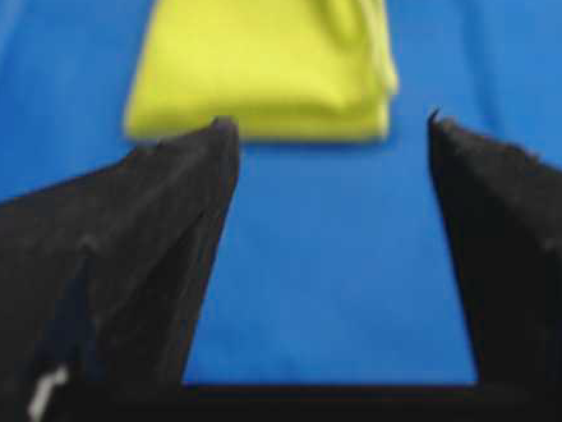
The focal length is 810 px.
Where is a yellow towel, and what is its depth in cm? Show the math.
Location: (268, 39)
Endpoints: (149, 26), (387, 29)
Span in the image = sqrt((387 - 149)^2 + (29 - 26)^2) = 238 px
True span ≈ 13.5 cm
Depth = focal length * true span / span in the image = 810 * 13.5 / 238 = 45.9 cm
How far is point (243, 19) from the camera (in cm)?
46.5
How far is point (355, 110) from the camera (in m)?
0.42
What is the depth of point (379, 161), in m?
0.41
